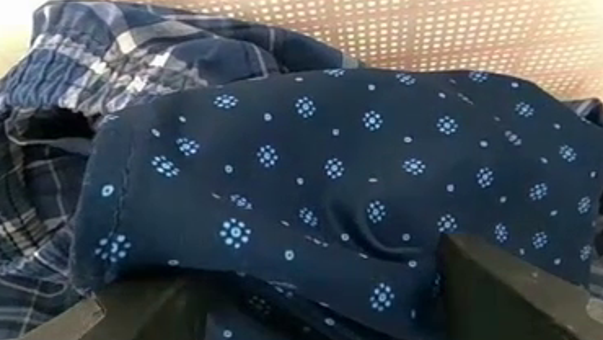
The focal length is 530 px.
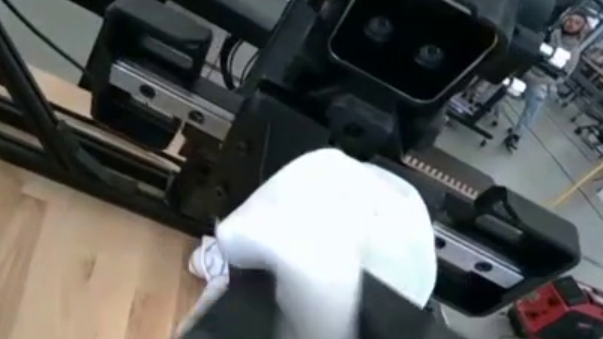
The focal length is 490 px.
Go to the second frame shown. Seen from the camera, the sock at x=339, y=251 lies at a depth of 9.2 centimeters.
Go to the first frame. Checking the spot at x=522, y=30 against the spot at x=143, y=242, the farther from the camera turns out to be the spot at x=522, y=30.
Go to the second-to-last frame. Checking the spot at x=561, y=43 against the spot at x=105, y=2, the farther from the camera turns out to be the spot at x=561, y=43.
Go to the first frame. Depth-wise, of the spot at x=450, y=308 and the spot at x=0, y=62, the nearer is the spot at x=450, y=308.
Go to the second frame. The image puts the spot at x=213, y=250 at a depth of 51.4 centimeters.
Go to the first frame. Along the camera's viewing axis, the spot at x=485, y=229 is 10.9 centimeters out.
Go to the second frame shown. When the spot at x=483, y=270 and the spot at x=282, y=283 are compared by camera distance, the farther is the spot at x=483, y=270.
